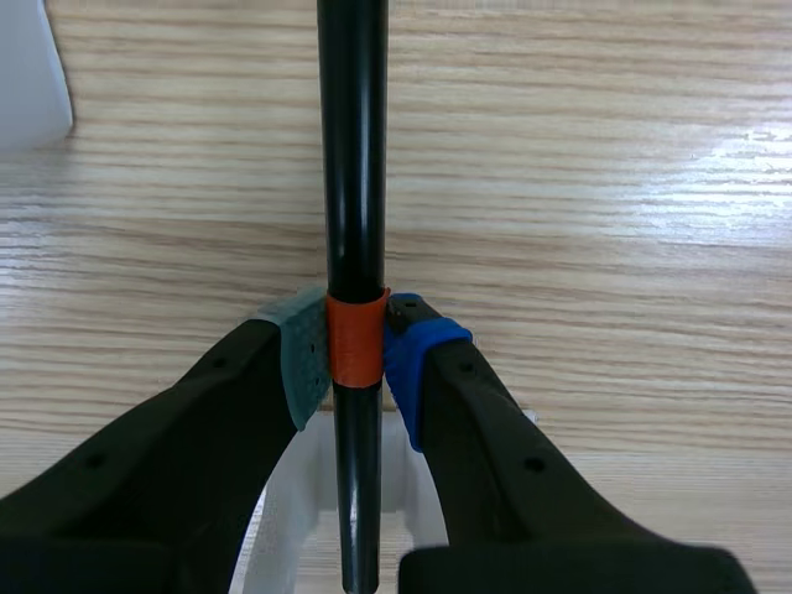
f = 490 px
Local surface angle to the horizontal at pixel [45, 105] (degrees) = 12
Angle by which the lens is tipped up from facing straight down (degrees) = 30
